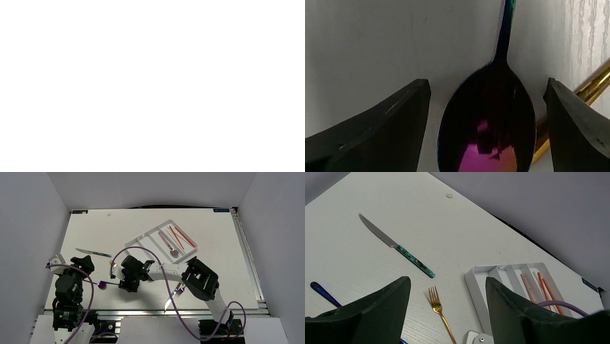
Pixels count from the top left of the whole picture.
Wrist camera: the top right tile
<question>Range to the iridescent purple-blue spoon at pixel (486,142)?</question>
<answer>139 mm from the camera.</answer>
